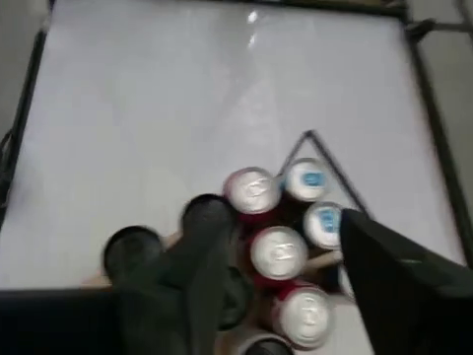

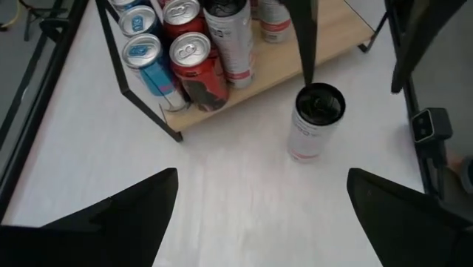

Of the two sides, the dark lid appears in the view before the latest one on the left.
